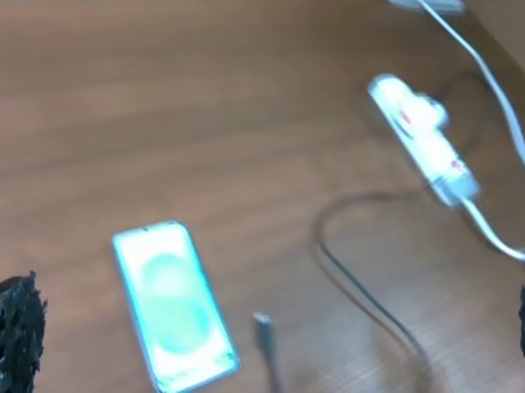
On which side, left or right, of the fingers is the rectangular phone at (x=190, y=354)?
left
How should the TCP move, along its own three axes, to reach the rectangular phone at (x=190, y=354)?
8.8 cm to the left / 30.0 cm down / 23.9 cm forward.
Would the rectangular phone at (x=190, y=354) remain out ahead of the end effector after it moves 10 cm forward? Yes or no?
Yes.
